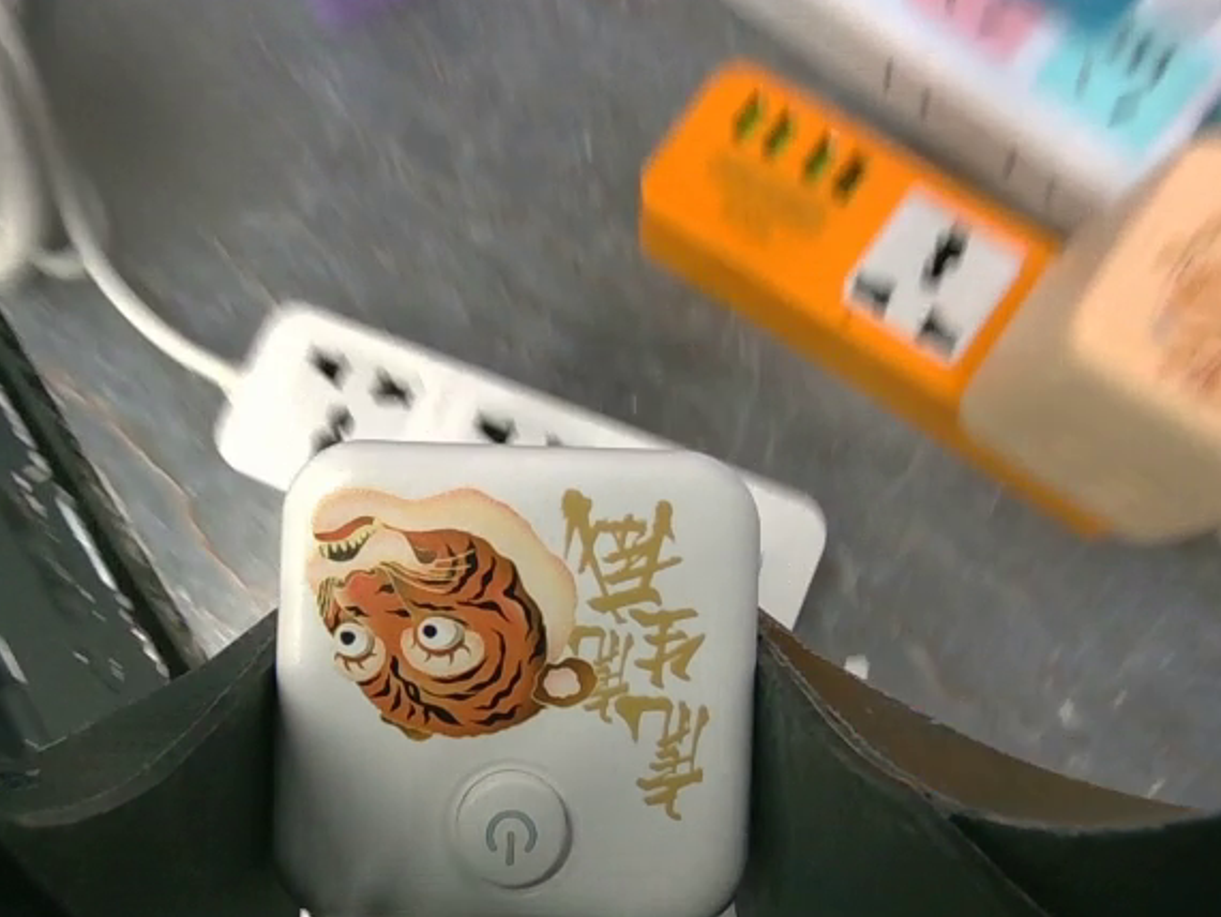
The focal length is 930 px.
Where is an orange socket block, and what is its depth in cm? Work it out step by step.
Location: (806, 221)
Opposite edges: (853, 381), (973, 193)
Size in pixels = sqrt((973 - 853)^2 + (381 - 193)^2) = 223 px
True size ≈ 5.6 cm
Distance from the camera = focal length * true size / size in pixels = 930 * 5.6 / 223 = 23.4 cm
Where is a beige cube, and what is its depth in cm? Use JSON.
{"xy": [1202, 365], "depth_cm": 16.6}
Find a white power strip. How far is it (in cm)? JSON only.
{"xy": [1050, 103], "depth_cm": 24.0}
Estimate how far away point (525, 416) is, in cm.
24.2
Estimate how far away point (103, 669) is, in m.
0.273
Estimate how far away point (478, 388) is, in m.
0.244
